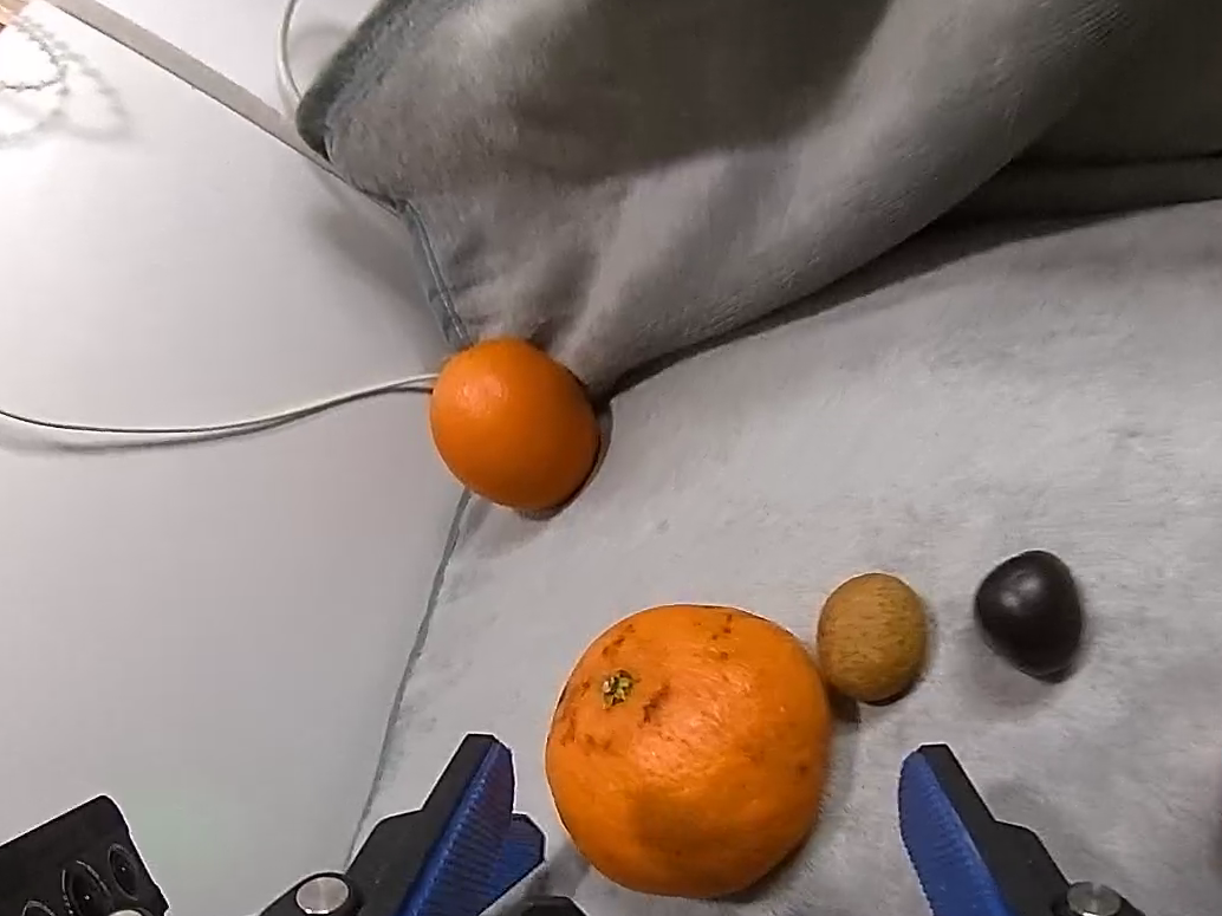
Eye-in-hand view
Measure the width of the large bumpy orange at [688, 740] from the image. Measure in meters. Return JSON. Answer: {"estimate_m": 0.066}
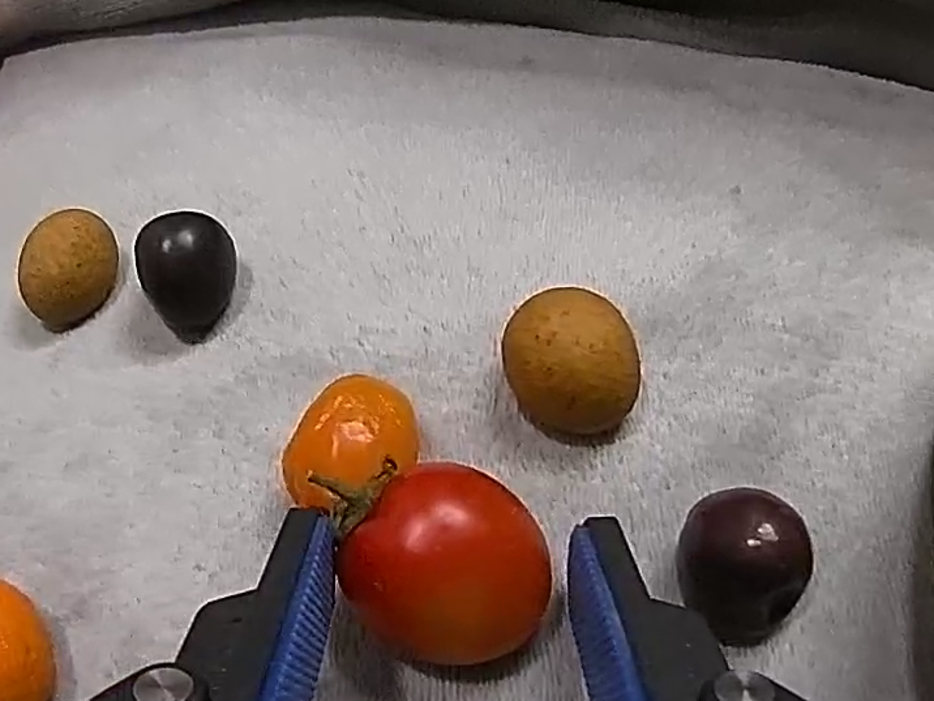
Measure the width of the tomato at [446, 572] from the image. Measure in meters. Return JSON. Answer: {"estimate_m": 0.030}
